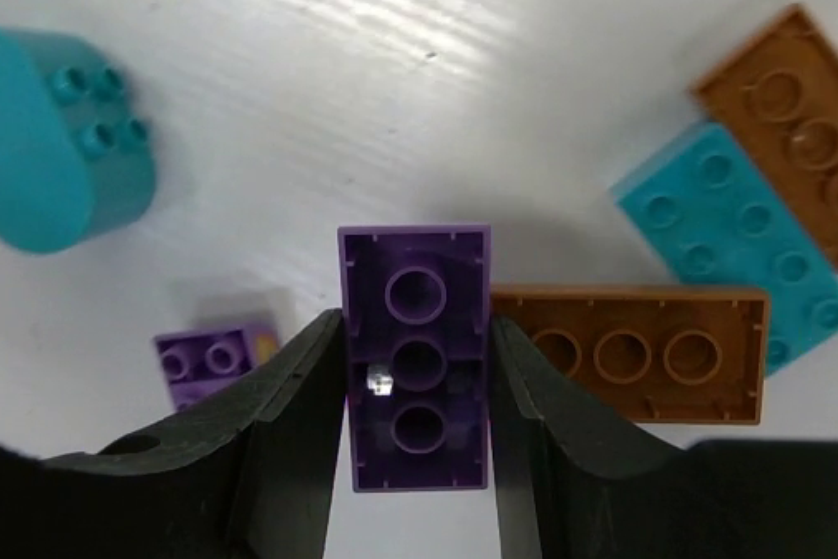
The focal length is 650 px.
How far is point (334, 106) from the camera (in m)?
0.188
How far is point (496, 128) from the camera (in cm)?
18.3
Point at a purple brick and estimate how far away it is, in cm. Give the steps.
Pixel: (415, 281)
Endpoints: (413, 227), (418, 489)
Apparent size = √((418 − 413)² + (489 − 227)²) = 262 px
True size ≈ 6.1 cm
Depth = focal length × true size ÷ apparent size = 650 × 6.1 ÷ 262 = 15.1 cm
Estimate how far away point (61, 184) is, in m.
0.172
